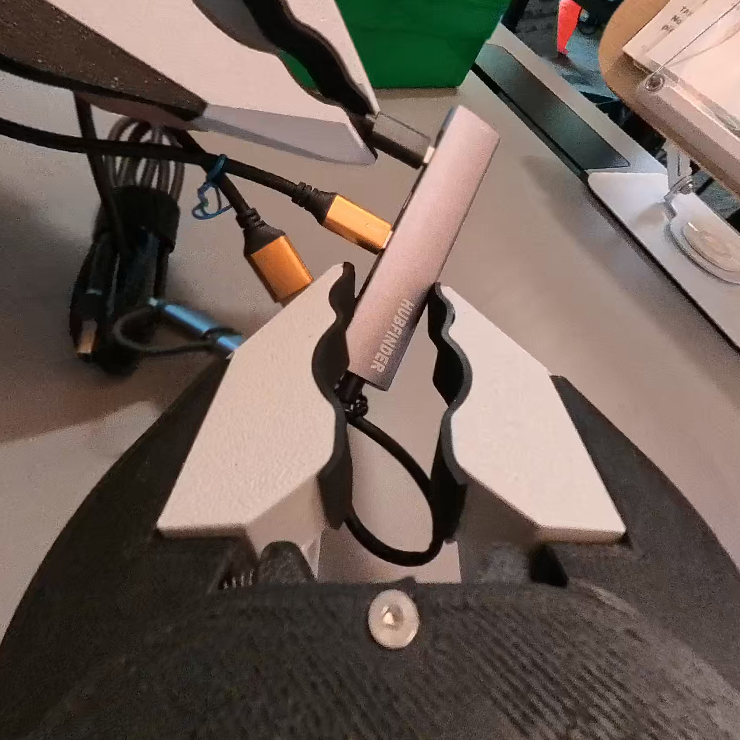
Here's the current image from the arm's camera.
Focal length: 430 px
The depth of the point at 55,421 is 16.7 centimeters.
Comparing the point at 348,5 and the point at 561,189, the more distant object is the point at 561,189.
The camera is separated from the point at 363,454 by 19.3 centimeters.
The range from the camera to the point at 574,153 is 41.5 centimeters.
